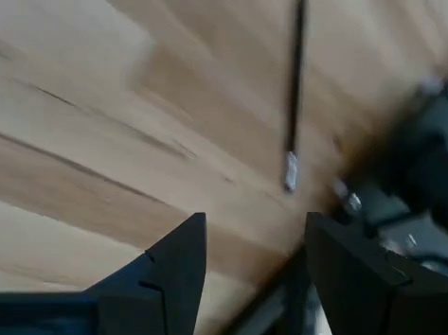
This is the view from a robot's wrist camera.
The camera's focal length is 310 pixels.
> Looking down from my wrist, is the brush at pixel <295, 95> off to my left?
No.
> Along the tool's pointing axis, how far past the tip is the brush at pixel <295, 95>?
12.8 cm.
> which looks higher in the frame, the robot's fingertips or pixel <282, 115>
Pixel <282, 115>.
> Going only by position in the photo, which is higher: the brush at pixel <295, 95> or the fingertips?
The brush at pixel <295, 95>.
